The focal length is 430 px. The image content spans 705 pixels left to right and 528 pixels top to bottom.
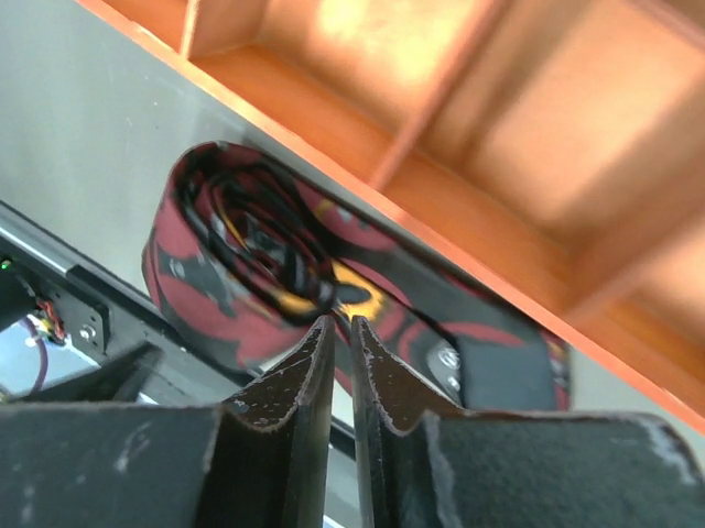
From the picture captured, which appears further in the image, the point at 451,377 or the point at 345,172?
the point at 451,377

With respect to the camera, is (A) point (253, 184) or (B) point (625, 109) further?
(A) point (253, 184)

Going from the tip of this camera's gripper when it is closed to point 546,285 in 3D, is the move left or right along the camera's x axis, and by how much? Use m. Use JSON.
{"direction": "right", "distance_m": 0.077}

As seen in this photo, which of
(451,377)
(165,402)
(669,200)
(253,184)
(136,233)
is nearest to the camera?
(669,200)

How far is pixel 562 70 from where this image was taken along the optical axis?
14.9 cm

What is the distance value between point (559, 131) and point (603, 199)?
0.108 ft

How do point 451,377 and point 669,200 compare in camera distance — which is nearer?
point 669,200

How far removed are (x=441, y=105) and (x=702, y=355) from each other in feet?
0.49

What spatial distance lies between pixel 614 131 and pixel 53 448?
0.18 meters

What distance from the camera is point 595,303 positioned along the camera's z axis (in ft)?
0.48

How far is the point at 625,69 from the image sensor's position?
0.14 meters

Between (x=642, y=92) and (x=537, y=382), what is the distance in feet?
0.48

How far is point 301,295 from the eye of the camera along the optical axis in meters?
0.21

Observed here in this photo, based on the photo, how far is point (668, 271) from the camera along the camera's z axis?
0.17 m

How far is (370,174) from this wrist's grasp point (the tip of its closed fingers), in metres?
0.06

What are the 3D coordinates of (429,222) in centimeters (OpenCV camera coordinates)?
(2.8, -1.6, 15.5)

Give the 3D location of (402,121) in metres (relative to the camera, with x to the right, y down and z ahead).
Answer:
(0.021, -0.062, 0.182)

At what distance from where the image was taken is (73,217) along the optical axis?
1.075 feet

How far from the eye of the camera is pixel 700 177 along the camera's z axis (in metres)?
0.14

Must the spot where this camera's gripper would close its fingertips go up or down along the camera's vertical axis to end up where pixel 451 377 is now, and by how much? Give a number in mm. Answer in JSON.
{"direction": "down", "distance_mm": 43}

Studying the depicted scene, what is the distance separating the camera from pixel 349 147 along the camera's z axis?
6.46 inches

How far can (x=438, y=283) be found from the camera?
220 mm

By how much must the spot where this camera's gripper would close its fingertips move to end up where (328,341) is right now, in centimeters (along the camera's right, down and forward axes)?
(-0.3, 0.1, -2.8)

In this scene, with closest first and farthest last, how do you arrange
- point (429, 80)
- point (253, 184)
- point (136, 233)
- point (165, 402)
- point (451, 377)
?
point (429, 80)
point (253, 184)
point (451, 377)
point (136, 233)
point (165, 402)

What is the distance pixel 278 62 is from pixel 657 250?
0.16m

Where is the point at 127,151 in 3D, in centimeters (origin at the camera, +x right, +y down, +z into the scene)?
(-13.9, -7.2, 26.4)

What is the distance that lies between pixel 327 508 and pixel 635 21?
441 mm
